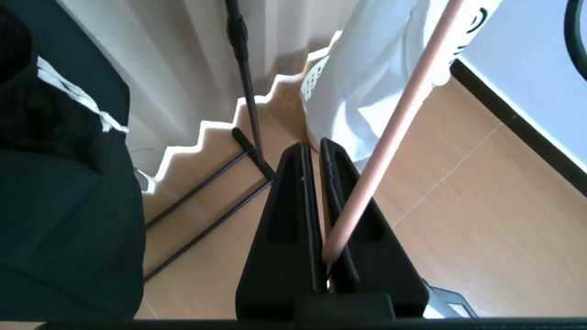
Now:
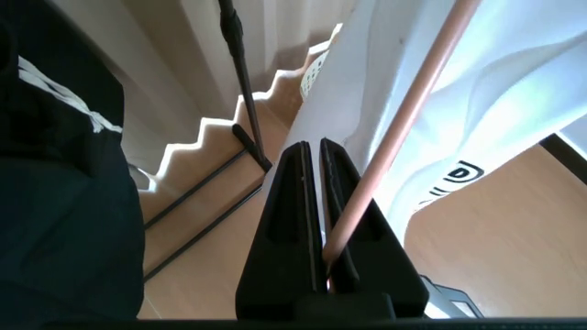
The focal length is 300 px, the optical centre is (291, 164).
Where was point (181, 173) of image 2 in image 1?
[180, 176]
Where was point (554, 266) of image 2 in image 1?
[548, 270]
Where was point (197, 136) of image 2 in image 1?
[197, 139]
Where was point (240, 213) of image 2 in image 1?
[239, 215]
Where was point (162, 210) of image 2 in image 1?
[161, 212]
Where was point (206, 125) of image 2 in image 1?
[206, 128]
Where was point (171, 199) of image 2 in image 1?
[170, 201]
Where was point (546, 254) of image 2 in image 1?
[539, 258]
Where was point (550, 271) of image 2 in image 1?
[544, 275]
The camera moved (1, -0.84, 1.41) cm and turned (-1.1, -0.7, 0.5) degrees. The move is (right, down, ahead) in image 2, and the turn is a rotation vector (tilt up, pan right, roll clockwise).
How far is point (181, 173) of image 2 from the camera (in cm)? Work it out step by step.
Match in image 1: (180, 176)
Lens distortion: small
Corrected for the turn = (180, 176) rotated by (1.1, 0.7, -0.5) degrees = (184, 171)
Shift in x = 184 - 181 = 3 px, too small to triangulate
Depth ≈ 126.6 cm
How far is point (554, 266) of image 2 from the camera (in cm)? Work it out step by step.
Match in image 1: (548, 270)
Lens distortion: small
Corrected for the turn = (548, 270) rotated by (1.1, 0.7, -0.5) degrees = (554, 262)
Shift in y = 262 - 266 = -4 px, too small to triangulate
Depth ≈ 115.9 cm
